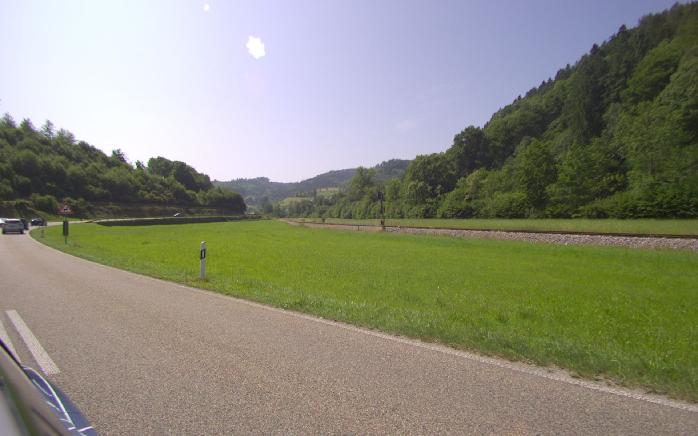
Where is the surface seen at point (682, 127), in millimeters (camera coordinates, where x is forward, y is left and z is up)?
(49415, -46215, 11824)

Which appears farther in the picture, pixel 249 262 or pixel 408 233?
pixel 408 233

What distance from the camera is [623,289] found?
30.2ft

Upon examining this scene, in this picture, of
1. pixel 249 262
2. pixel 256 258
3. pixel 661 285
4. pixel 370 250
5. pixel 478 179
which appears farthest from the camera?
pixel 478 179

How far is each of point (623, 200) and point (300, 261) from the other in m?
52.8

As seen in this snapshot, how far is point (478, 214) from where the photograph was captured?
7475 centimetres

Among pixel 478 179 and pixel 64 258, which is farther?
pixel 478 179

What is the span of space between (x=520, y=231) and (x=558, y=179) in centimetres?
3581

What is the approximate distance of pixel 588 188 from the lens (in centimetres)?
6024

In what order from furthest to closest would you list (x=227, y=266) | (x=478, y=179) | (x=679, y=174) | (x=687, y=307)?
1. (x=478, y=179)
2. (x=679, y=174)
3. (x=227, y=266)
4. (x=687, y=307)

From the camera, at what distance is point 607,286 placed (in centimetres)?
952

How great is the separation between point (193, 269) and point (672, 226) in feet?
96.6

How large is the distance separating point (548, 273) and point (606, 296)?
3.56 metres

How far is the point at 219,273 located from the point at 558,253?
14713 millimetres

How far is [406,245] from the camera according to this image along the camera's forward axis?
77.1ft

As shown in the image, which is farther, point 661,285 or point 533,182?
point 533,182

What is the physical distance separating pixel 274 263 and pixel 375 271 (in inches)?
227

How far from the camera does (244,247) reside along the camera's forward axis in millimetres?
27151

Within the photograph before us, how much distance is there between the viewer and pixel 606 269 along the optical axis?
12073mm

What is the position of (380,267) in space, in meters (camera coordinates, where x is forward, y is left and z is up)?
(13.66, -1.40, -1.85)

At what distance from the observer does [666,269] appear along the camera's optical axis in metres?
11.6

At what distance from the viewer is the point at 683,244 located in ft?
59.6

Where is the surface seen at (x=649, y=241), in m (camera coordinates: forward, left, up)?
(19.57, -16.48, -1.31)
